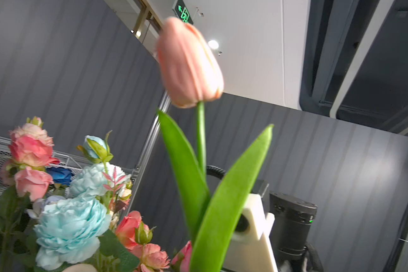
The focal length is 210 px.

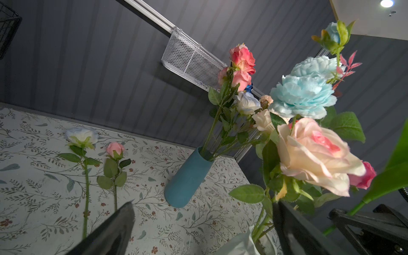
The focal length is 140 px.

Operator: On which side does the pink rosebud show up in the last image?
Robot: right
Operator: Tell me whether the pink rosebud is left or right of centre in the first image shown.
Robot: left
